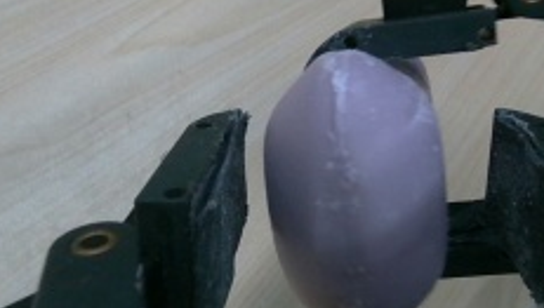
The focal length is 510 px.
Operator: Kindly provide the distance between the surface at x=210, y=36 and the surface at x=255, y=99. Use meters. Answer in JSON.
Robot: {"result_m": 0.041}
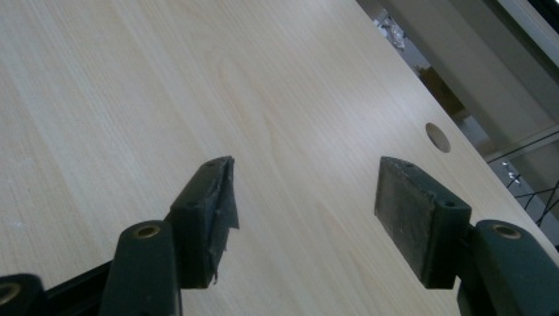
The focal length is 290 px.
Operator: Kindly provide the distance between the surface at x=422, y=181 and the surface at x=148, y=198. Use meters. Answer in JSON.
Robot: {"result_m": 0.152}
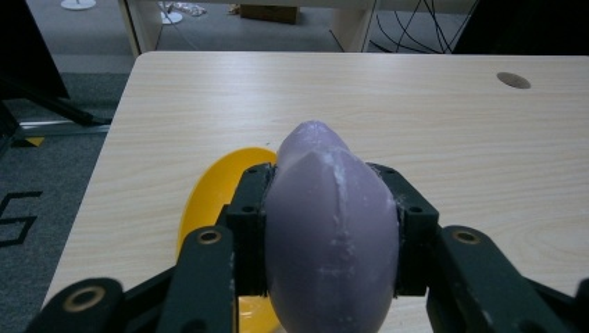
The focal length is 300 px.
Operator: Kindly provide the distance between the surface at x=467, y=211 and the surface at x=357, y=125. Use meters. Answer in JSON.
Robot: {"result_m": 0.144}
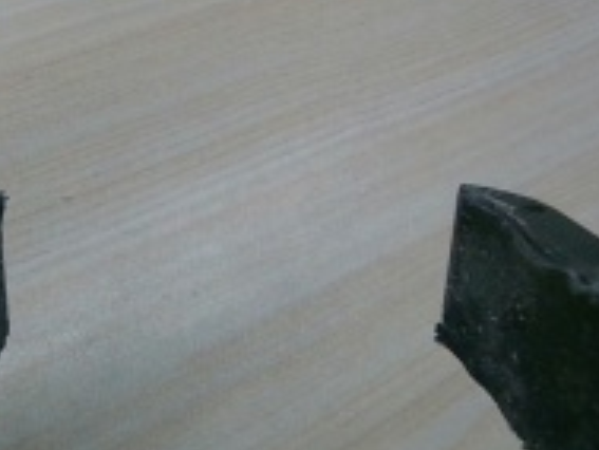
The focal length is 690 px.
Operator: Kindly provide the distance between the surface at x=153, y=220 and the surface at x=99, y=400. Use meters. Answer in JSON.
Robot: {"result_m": 0.040}
